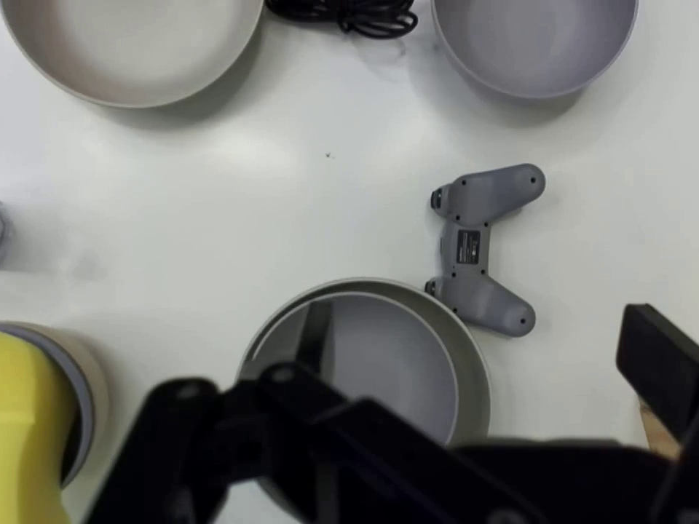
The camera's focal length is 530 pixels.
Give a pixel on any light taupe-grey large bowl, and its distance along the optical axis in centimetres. (472, 364), 46 centimeters
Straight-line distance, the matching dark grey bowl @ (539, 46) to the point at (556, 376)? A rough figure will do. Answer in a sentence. The point at (556, 376) lies at a distance from the matching dark grey bowl @ (539, 46) of about 30 centimeters.
